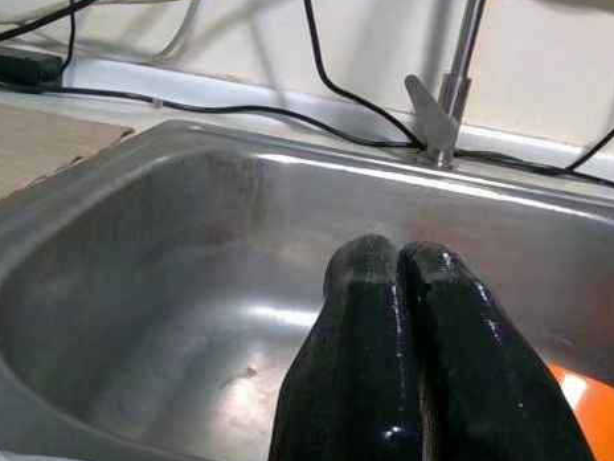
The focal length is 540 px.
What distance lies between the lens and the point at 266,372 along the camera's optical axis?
0.48 m

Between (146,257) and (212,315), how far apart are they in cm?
11.0

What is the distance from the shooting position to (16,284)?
0.26m

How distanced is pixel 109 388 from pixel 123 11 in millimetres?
394

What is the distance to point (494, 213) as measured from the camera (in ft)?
1.62

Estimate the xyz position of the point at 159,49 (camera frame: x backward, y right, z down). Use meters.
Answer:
(-0.586, -0.162, -0.200)

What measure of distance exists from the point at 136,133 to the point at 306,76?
199 mm

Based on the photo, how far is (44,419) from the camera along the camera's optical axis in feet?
0.57

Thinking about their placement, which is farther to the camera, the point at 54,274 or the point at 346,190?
the point at 346,190

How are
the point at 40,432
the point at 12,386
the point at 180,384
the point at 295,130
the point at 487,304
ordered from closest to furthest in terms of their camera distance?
the point at 487,304 → the point at 40,432 → the point at 12,386 → the point at 180,384 → the point at 295,130

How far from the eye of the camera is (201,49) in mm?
582

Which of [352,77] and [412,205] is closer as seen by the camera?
[412,205]

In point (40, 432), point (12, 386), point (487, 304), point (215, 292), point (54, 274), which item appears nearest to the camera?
point (487, 304)

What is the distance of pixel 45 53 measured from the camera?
57.4 cm

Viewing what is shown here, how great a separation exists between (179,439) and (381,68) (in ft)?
1.34

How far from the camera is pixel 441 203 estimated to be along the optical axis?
498 mm

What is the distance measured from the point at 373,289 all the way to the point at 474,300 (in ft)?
0.05

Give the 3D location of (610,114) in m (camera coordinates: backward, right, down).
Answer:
(-0.552, 0.338, -0.129)

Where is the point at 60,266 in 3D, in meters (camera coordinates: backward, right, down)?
(-0.303, -0.136, 0.020)

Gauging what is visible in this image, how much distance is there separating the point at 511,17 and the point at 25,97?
1.633 feet

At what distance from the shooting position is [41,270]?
0.28 metres

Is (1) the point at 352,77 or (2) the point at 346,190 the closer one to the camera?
(2) the point at 346,190

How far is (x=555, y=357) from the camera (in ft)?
1.67
